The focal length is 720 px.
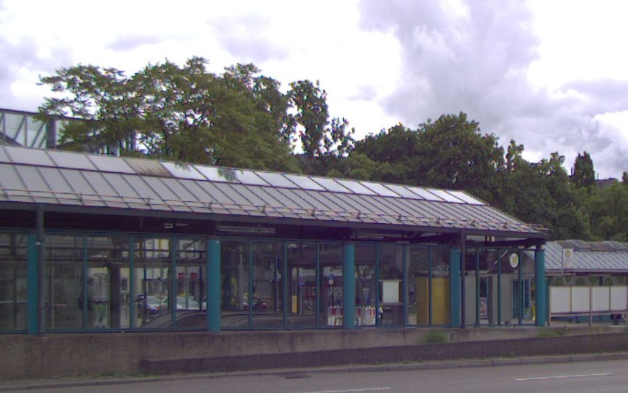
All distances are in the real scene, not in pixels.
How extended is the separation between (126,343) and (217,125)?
54.1 feet

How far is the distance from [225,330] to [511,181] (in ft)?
181

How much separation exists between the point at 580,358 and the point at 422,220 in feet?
17.8

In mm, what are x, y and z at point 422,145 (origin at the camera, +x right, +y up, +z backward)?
(9626, 4293, -63221)

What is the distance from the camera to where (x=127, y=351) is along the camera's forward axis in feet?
47.1

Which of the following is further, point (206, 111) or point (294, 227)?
point (206, 111)

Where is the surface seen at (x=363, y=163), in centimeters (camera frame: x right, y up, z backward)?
(423, 261, -6061)

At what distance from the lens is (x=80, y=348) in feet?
45.6

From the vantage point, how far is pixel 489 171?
194 feet

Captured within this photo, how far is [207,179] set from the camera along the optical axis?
18.0 m

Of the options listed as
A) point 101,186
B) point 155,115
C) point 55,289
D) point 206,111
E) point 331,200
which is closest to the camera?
point 101,186

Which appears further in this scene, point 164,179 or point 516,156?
point 516,156

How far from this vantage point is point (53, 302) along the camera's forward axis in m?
33.1

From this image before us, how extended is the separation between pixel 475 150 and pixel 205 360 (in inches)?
1819

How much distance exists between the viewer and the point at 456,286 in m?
19.5

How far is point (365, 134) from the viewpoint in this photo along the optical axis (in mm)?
67720

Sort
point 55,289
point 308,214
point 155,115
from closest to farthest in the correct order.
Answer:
point 308,214 → point 155,115 → point 55,289

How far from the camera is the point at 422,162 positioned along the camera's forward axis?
5924 cm

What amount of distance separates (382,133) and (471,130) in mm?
9287

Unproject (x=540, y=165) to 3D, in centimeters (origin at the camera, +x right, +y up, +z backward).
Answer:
(2191, 294, -6846)

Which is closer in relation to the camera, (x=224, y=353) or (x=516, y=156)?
(x=224, y=353)

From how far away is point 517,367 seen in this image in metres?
15.3

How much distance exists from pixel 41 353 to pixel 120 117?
16850 mm
